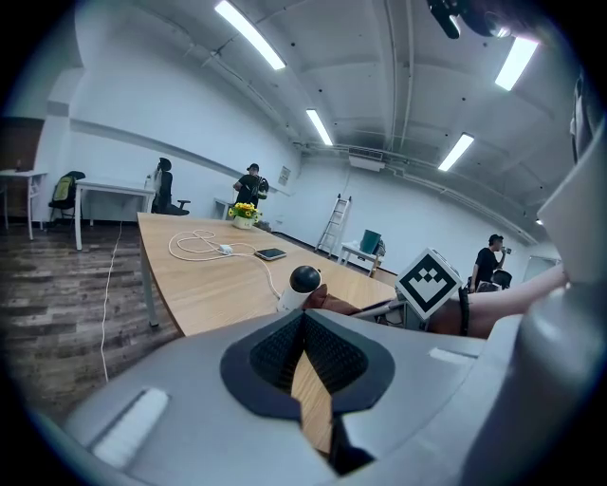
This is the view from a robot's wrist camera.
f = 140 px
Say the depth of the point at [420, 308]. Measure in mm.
130 millimeters
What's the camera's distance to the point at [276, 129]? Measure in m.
3.235 meters
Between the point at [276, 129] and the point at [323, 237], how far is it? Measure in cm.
331.6 centimeters
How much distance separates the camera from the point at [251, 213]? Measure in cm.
89.8 centimeters
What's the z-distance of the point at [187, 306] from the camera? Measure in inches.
7.9 inches
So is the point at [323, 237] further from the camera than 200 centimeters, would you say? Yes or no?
yes
